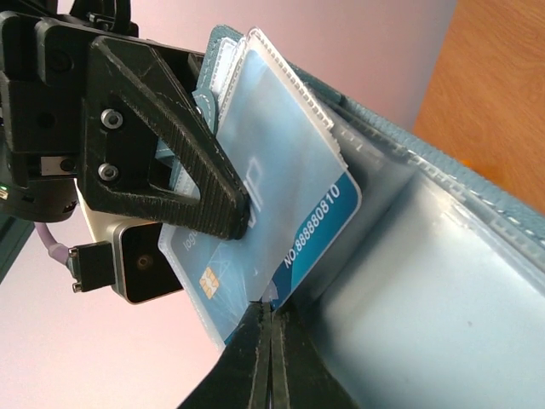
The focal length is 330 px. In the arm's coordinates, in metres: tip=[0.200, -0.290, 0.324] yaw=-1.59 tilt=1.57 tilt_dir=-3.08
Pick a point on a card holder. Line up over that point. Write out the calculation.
Card holder: at (464, 281)
Going straight down, the gripper lands at: (321, 319)
Gap right in the picture ≈ -0.026 m, after correcting for the viewing angle (in raw pixels, the point is right of the landing spot)
Gap up in the picture ≈ 0.013 m
Picture right, in the arm's axes = (cos(yaw), sin(yaw)) = (cos(-1.59), sin(-1.59)) = (-0.019, -1.000)
Picture up, in the arm's axes = (-sin(yaw), cos(yaw)) = (1.000, -0.019)
Move = gap right × picture right + gap up × picture up = -0.026 × (-0.019, -1.000) + 0.013 × (1.000, -0.019) = (0.013, 0.026) m
Target = tip + move = (0.200, -0.290) + (0.013, 0.026) = (0.213, -0.264) m
Distance to move = √(0.013² + 0.026²) = 0.029 m
Lined up before the move (within 0.02 m)? 0.029 ≥ 0.02, so no
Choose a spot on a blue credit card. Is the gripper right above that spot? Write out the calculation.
Blue credit card: at (308, 228)
Going straight down, the gripper lands at: (321, 319)
Gap right in the picture ≈ -0.030 m
Gap up in the picture ≈ -0.002 m
Picture right, in the arm's axes = (cos(yaw), sin(yaw)) = (cos(-1.59), sin(-1.59)) = (-0.019, -1.000)
Picture up, in the arm's axes = (-sin(yaw), cos(yaw)) = (1.000, -0.019)
Move = gap right × picture right + gap up × picture up = -0.030 × (-0.019, -1.000) + (-0.002) × (1.000, -0.019) = (-0.001, 0.030) m
Target = tip + move = (0.200, -0.290) + (-0.001, 0.030) = (0.199, -0.260) m
Distance to move = √((-0.001)² + 0.030²) = 0.030 m
Lined up (within 0.02 m)? 0.030 ≥ 0.02, so no
